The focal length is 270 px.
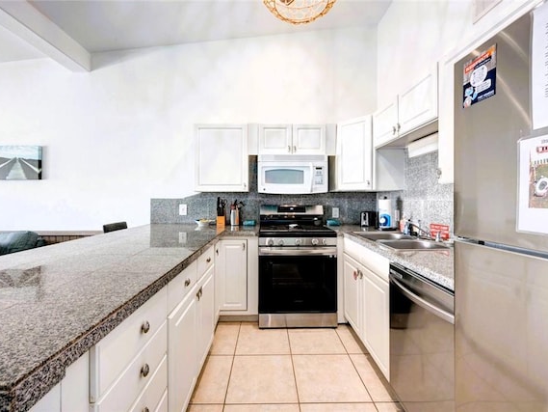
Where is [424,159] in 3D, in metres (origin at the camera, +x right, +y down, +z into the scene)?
(1.25, -0.39, 2.27)

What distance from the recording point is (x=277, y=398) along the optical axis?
5.40 ft

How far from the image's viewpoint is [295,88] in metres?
3.12

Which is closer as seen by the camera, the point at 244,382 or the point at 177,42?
the point at 244,382

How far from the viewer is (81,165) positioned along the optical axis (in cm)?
309

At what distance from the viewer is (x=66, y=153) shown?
3.08 meters

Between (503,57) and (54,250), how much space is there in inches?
80.3

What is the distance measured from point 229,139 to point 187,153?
0.68 meters

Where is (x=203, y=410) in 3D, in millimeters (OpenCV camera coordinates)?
(-413, 1189, 1543)

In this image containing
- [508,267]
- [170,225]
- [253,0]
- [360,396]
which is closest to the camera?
[508,267]

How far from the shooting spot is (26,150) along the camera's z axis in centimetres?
303

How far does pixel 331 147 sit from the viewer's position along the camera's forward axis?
2.84 m

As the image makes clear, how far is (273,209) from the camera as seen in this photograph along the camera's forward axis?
303 centimetres

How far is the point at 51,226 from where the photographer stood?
3.09m

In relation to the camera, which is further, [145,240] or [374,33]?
[374,33]

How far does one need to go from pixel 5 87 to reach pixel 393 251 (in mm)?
4490

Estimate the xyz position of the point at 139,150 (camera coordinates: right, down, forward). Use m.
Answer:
(-1.60, -0.66, 3.10)

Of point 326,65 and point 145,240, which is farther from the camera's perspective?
point 326,65

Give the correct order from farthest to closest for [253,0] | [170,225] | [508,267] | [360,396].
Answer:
[170,225] > [253,0] > [360,396] > [508,267]

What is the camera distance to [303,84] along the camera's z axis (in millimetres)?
3119

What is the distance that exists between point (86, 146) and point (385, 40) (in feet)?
11.8

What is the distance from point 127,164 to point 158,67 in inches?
47.2

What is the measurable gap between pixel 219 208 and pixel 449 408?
2.46 m
